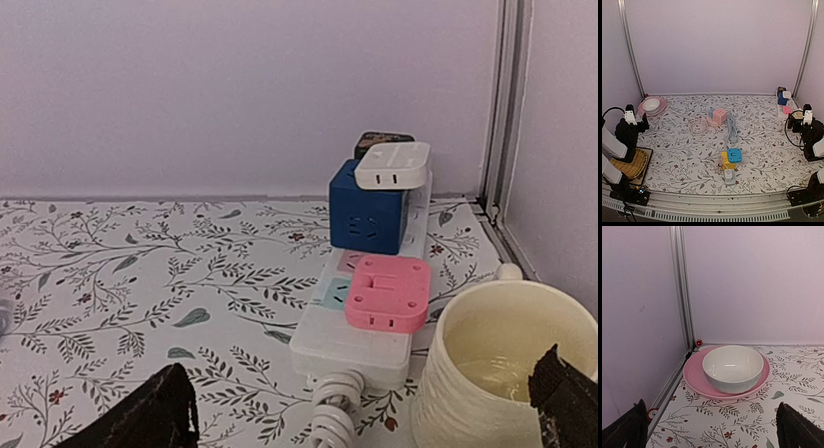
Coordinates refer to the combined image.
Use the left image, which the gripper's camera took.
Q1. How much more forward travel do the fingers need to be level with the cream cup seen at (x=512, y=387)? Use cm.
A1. 9.0

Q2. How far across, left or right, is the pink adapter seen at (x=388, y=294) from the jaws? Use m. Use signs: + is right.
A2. 0.020

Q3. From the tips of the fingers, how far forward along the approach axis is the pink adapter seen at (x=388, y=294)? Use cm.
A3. 15.0

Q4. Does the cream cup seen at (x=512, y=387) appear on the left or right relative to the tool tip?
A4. right

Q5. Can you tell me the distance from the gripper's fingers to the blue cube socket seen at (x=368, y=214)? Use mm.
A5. 232

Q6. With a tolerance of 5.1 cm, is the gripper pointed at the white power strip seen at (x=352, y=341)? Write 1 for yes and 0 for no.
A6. 0

